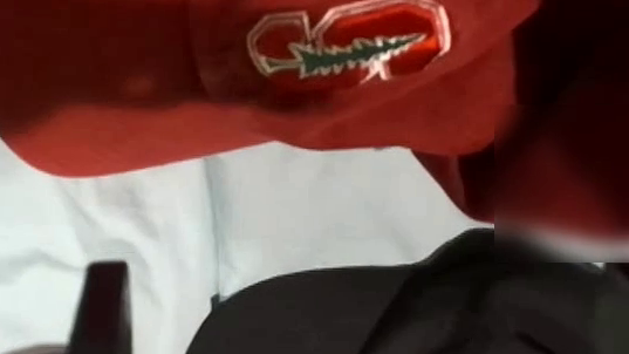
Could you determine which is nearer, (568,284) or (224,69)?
(224,69)

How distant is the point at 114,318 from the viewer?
132 mm

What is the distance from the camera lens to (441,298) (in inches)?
14.87

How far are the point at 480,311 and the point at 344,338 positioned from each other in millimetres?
59

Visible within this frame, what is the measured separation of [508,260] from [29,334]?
8.35 inches

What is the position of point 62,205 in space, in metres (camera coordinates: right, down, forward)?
(-0.101, 0.011, 0.334)

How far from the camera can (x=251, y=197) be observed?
360 millimetres

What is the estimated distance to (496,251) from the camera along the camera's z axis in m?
0.396

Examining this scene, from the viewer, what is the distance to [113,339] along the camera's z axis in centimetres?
12.6

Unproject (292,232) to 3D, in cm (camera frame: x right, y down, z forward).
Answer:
(-1.0, 2.4, 37.4)

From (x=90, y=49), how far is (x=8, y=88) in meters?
0.019

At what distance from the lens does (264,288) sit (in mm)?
379

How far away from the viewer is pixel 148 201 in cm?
34.5

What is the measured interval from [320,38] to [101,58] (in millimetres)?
45

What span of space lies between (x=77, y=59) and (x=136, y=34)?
0.044 ft

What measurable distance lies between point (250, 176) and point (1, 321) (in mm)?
123

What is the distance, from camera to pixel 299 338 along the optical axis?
380 mm

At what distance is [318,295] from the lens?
0.382 meters

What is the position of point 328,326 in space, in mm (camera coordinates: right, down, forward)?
(6, 66, 381)
